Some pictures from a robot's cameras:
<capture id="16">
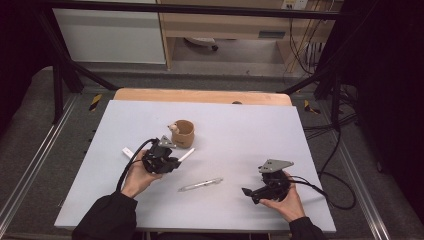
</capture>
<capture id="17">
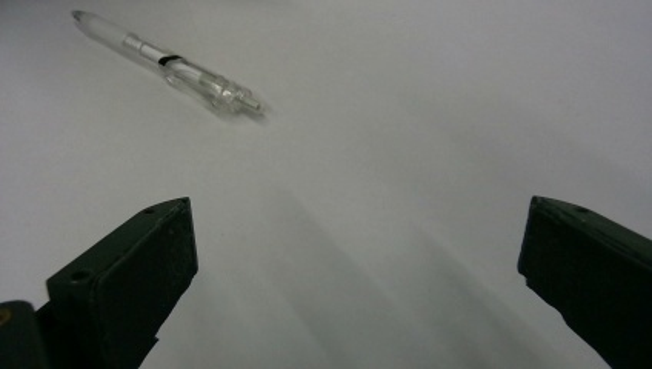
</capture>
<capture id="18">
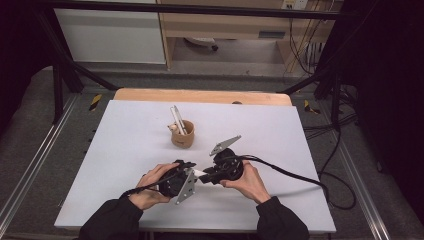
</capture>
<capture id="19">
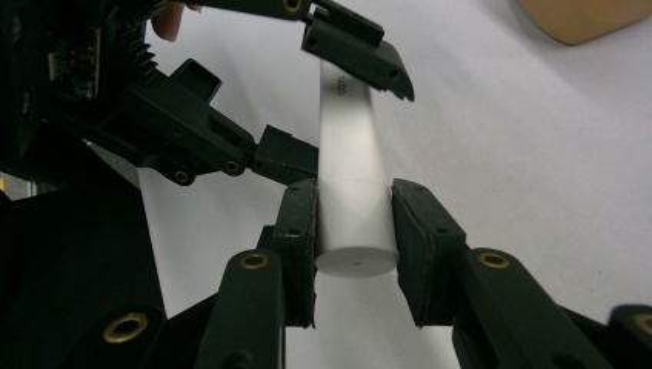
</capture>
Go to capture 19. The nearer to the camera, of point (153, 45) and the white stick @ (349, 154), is the white stick @ (349, 154).
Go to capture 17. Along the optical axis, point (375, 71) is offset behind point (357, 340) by 6.2 centimeters.
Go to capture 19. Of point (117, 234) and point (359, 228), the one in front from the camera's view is point (359, 228).
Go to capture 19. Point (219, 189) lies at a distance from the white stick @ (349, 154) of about 15.1 centimeters.
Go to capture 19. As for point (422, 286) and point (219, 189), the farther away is point (219, 189).
